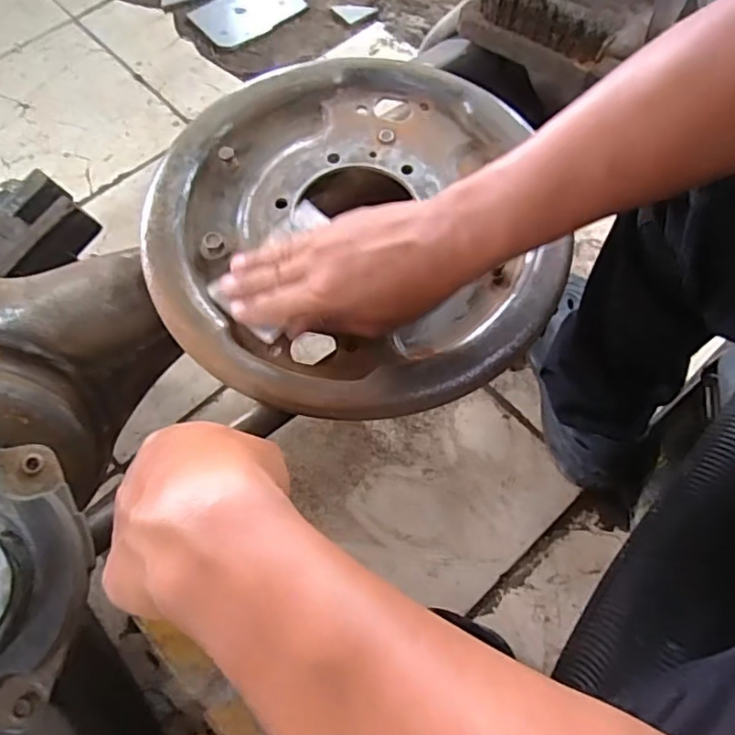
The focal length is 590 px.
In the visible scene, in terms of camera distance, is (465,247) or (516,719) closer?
(516,719)

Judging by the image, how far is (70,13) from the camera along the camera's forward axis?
3.463 feet

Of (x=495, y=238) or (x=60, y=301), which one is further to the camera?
(x=60, y=301)

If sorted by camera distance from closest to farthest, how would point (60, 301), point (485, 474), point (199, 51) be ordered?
point (60, 301) < point (485, 474) < point (199, 51)

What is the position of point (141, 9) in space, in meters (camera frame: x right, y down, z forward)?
(-0.406, -0.642, 1.063)

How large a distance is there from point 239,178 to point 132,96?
673 millimetres

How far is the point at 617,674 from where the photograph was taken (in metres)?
0.42

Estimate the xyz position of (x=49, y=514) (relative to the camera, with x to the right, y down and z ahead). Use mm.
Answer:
(-171, 79, 318)

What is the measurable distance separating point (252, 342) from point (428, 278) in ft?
0.41

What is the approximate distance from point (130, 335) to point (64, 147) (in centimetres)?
65.8

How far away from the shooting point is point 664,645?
0.43 meters

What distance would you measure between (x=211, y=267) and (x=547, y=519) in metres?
0.48

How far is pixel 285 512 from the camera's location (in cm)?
20.1

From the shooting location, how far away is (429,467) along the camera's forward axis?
717 millimetres

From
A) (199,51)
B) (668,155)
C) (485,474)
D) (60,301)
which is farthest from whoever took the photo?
(199,51)

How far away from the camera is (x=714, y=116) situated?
0.941 ft

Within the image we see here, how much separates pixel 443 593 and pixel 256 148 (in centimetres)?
48.9

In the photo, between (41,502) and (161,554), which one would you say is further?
(41,502)

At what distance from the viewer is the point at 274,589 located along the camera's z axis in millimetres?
181

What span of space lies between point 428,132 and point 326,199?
95 millimetres

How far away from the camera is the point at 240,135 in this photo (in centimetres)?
45.6

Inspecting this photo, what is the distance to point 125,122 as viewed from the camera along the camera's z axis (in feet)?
3.12

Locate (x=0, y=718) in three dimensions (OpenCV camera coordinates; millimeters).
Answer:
(-185, 176, 298)
